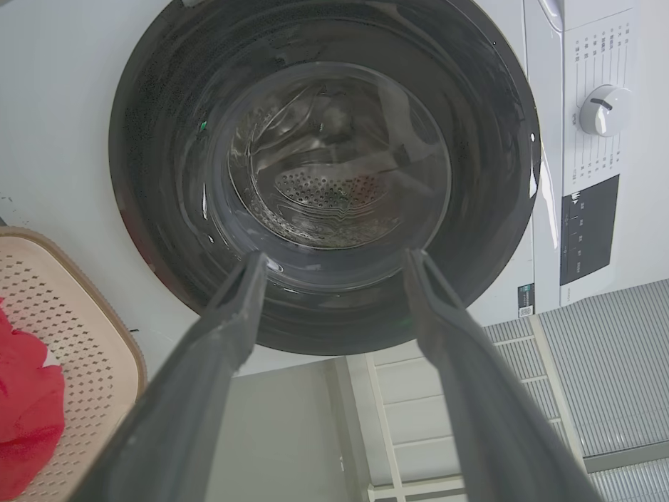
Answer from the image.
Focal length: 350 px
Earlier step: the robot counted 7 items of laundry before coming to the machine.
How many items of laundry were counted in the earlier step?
The robot counted 7 items of laundry.
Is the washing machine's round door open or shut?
The washing machine's door is shut.
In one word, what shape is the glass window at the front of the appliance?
Round
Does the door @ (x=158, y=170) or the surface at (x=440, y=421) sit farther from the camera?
The surface at (x=440, y=421) is further.
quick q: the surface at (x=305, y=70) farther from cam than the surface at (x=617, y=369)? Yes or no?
No
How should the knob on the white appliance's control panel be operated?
Grip it and turn it
